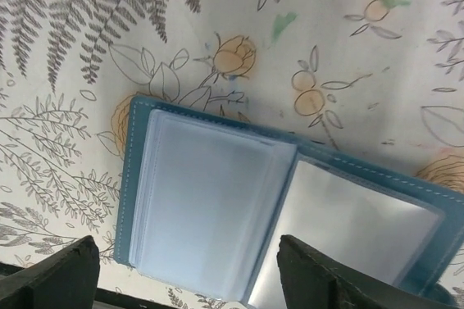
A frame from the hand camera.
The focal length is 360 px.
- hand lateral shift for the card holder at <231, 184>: 2.1 cm to the right.
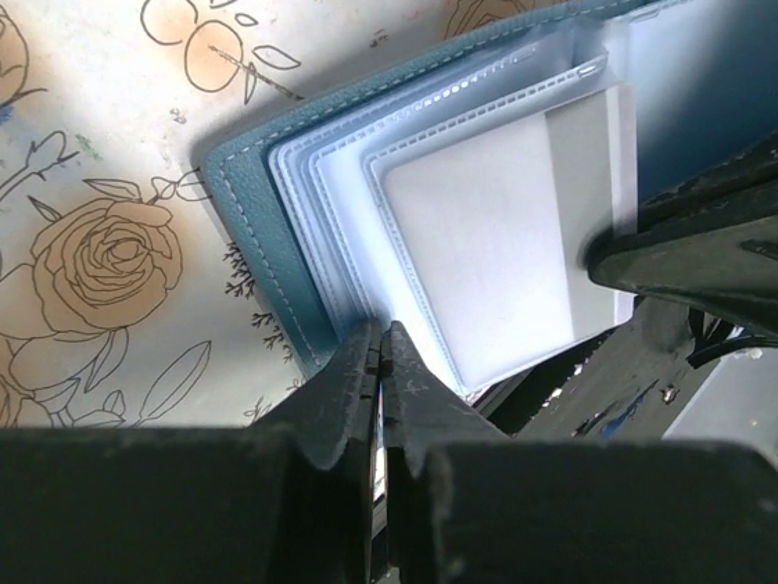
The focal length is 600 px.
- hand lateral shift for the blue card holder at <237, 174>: 2.6 cm to the left.
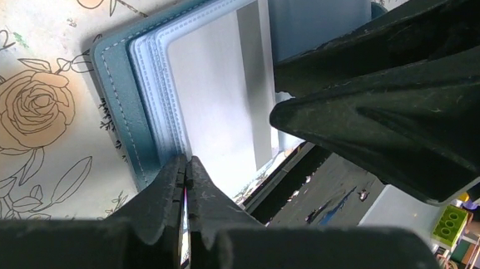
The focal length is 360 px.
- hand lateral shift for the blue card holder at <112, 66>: 2.3 cm to the left.
